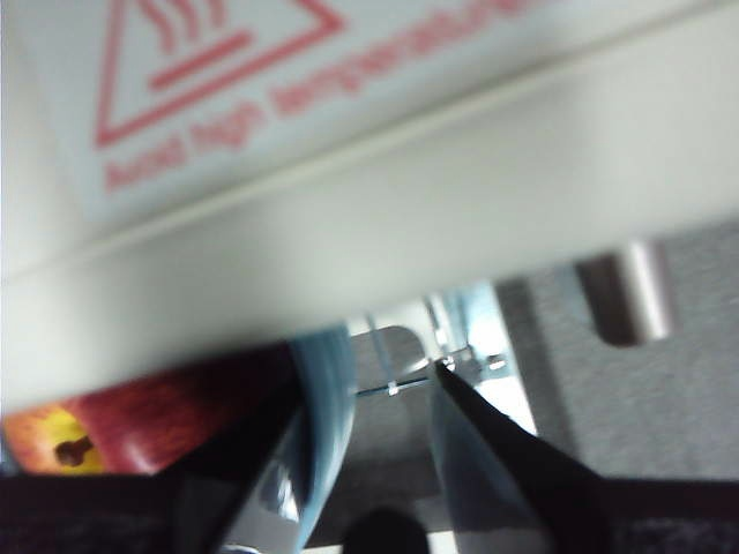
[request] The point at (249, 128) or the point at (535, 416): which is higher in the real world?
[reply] It's the point at (249, 128).
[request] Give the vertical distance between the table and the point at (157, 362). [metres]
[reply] It's 0.206 m up.
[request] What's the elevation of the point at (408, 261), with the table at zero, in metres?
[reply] Its height is 0.204 m.
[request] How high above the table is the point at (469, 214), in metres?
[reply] It's 0.204 m up.
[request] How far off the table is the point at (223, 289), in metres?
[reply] Its height is 0.206 m.
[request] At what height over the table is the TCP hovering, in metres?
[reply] The drop is 0.122 m.
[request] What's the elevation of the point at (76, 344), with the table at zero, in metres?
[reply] Its height is 0.207 m.
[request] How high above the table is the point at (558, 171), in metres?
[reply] It's 0.202 m up.
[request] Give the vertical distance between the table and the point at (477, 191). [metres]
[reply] It's 0.204 m up.
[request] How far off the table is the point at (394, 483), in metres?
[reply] Its height is 0.000 m.
